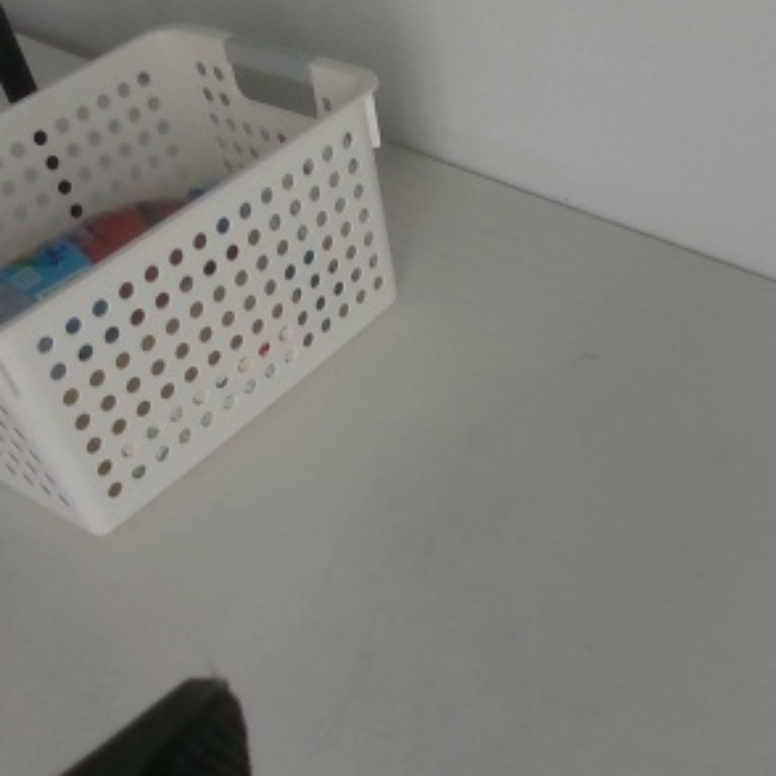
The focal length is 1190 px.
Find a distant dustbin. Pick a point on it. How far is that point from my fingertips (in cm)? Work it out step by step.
Where the fingertips would meet: pixel (605, 768), depth ~ 11.9 cm
Distant dustbin: pixel (101, 283), depth ~ 54.6 cm
Ahead = object depth - fingertip depth = 54.6 - 11.9 = 42.7 cm
Right of the fingertips ~ -20.4 cm
Down from the fingertips ~ -10.6 cm
Straight-line distance = sqrt(ahead**2 + right**2 + down**2) = sqrt(42.7**2 + (-20.4)**2 + (-10.6)**2) = 48.5 cm
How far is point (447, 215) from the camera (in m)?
0.819
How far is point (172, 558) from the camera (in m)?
0.598
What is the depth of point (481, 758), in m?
0.490
